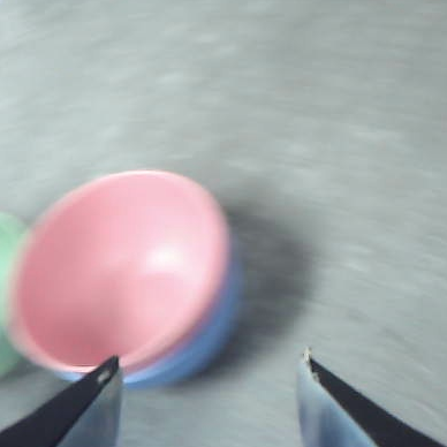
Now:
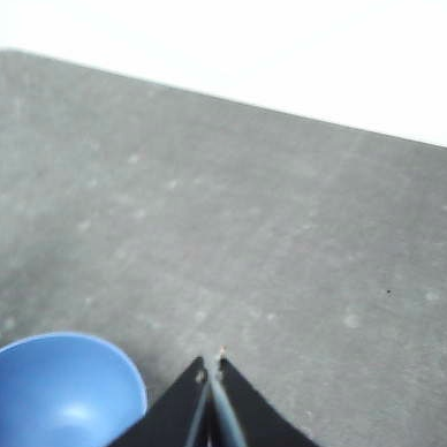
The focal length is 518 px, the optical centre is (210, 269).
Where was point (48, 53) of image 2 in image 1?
out of view
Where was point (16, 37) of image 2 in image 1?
out of view
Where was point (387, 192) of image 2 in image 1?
out of view
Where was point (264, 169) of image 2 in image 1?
out of view
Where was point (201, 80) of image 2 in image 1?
out of view
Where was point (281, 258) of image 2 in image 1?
[401, 61]
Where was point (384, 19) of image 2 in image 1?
out of view
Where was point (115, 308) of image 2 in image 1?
[209, 159]
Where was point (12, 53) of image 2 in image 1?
out of view
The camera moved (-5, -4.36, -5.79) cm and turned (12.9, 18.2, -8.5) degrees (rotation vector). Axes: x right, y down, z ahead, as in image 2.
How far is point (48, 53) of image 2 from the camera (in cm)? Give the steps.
Same point in image 1: out of view, so can't triangulate
Depth by eye ≈ 93.7 cm
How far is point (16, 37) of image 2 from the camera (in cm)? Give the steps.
Same point in image 1: out of view, so can't triangulate
Depth by eye ≈ 94.5 cm
